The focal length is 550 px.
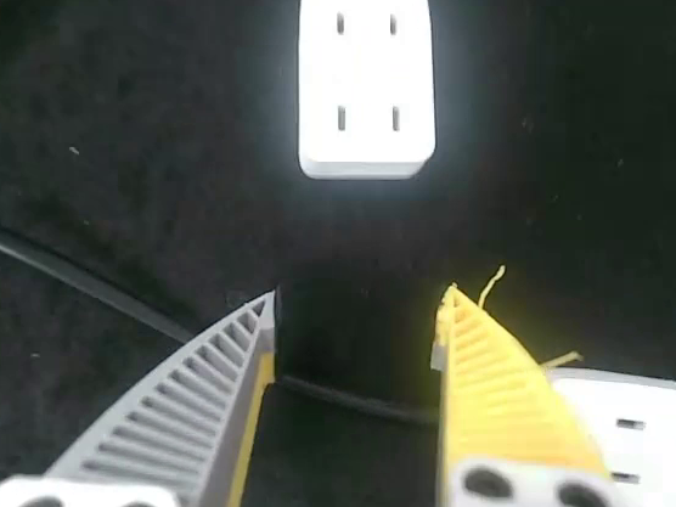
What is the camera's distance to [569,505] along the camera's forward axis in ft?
0.26

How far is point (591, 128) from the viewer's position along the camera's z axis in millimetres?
153

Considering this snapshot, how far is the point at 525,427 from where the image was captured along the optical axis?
3.57 inches

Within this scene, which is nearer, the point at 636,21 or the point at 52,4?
the point at 52,4

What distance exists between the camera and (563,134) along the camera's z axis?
0.15m

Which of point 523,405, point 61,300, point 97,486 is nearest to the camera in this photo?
point 97,486

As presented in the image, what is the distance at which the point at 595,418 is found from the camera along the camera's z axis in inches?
5.07

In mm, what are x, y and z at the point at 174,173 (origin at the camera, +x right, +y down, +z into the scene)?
(-41, -20, 138)

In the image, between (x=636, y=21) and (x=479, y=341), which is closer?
(x=479, y=341)

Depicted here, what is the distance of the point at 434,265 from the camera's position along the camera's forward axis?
14.4 cm

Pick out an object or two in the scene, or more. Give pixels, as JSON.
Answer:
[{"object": "black cord", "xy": [85, 282]}]

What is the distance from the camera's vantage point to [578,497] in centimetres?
7.9

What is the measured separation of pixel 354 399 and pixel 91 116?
3.78 inches

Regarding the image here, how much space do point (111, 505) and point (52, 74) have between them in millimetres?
109

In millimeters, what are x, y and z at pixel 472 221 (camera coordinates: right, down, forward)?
(35, -8, 146)

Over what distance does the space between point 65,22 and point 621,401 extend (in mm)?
162

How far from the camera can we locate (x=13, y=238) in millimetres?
133

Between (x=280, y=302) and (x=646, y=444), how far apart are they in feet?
0.29
